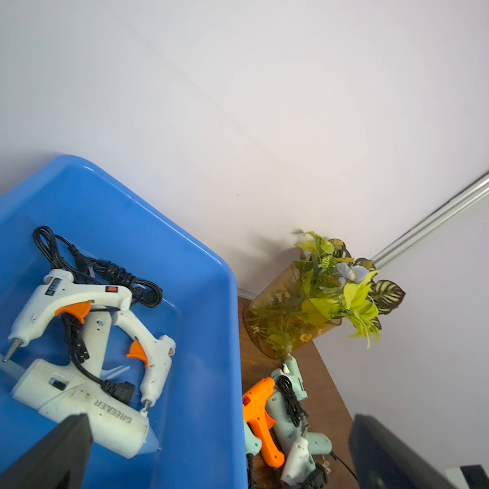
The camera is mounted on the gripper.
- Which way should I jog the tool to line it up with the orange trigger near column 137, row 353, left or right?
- left
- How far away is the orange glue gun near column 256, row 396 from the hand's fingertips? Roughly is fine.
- 0.41 m
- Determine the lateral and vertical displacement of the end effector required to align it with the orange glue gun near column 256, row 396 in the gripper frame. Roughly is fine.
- right: 0.07 m, down: 0.31 m
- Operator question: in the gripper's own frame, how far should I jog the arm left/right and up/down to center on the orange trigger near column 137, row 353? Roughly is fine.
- left: 0.11 m, down: 0.19 m
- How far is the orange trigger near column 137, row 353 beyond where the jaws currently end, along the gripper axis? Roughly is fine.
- 0.23 m
